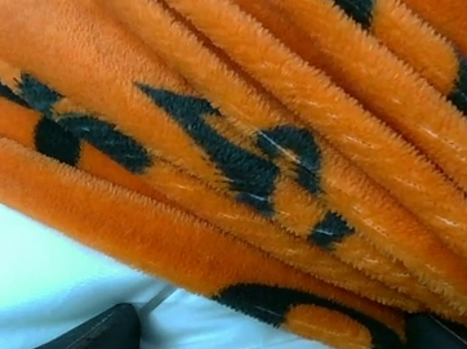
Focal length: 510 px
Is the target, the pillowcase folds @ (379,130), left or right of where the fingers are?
Right for the pillowcase folds @ (379,130).
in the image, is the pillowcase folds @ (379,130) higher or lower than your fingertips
The pillowcase folds @ (379,130) is higher in the image.
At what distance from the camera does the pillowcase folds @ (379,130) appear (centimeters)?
Its depth is about 10.5 cm.
